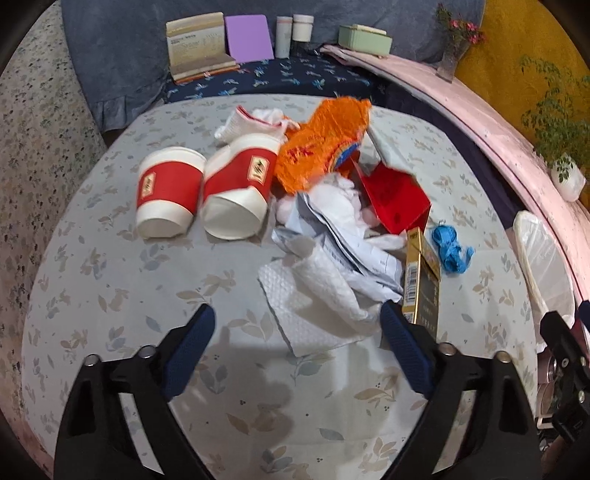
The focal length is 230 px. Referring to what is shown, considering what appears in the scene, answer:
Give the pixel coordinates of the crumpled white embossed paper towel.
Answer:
(313,299)

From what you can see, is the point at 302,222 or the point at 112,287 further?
the point at 112,287

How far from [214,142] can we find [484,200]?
42.5 cm

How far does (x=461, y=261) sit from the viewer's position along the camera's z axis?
185 mm

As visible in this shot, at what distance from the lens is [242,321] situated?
16.3cm

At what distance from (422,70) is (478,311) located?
109.8cm

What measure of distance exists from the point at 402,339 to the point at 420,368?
0.018m

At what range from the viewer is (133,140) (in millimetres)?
299

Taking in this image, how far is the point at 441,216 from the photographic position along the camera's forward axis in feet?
0.774

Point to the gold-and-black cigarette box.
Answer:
[424, 281]

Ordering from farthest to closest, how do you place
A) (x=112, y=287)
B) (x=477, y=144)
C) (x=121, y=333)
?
1. (x=477, y=144)
2. (x=112, y=287)
3. (x=121, y=333)

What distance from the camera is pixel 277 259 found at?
0.634 ft

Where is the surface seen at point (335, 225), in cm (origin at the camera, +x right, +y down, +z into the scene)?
(3.1, -1.1, 17.6)

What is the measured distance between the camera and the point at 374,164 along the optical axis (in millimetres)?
275

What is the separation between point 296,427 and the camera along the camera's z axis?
120 mm

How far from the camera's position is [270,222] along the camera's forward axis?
0.697 ft

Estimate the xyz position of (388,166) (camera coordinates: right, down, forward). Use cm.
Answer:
(8.0, -6.3, 17.9)

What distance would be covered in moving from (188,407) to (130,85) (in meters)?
0.906

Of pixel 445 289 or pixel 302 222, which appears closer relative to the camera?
pixel 302 222
